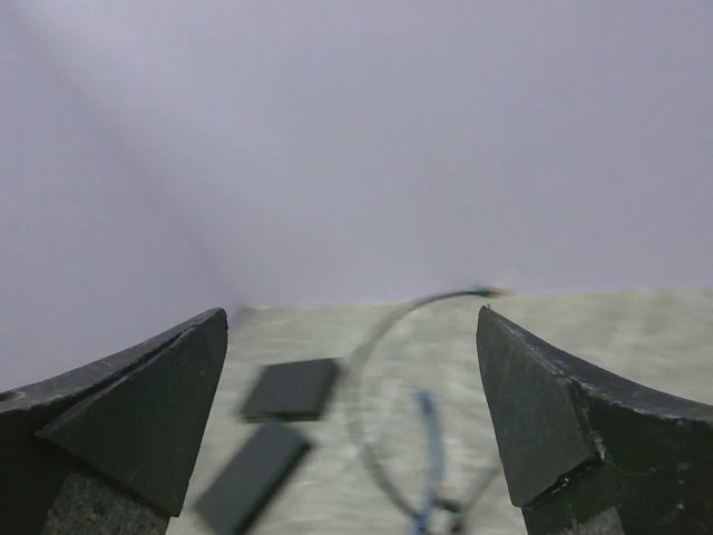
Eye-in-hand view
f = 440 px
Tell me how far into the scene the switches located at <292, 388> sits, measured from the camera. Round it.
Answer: 0.66 m, roughly.
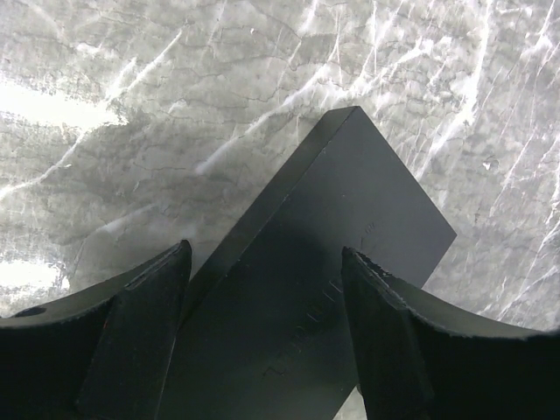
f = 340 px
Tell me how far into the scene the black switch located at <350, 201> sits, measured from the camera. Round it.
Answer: 0.16 m, roughly.
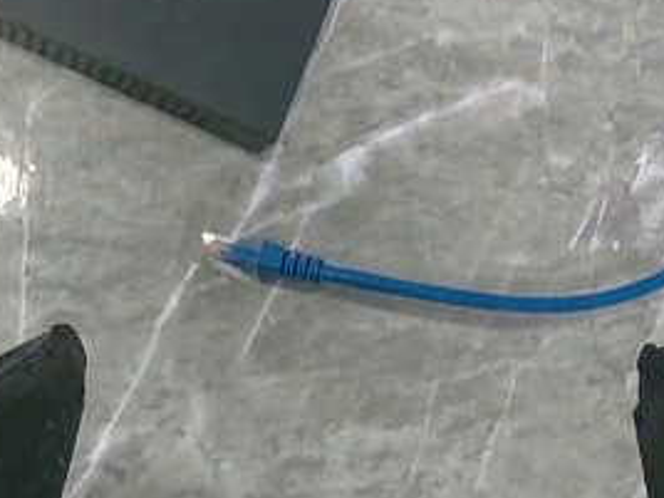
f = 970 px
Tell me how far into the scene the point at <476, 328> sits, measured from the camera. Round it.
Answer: 0.37 m, roughly.
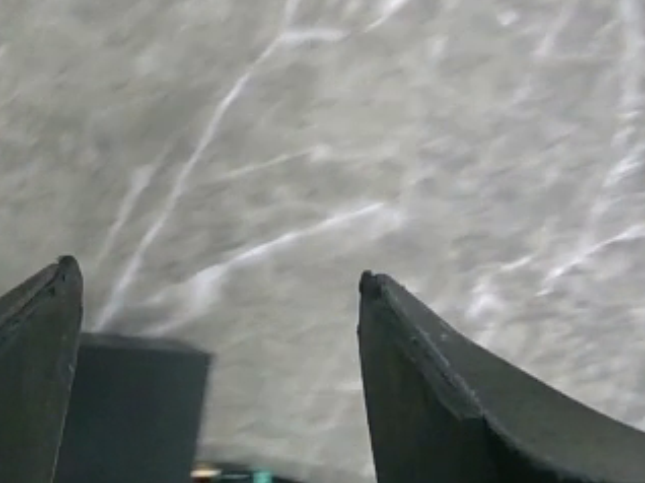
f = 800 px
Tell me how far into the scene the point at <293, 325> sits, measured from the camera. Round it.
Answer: 0.30 m, roughly.
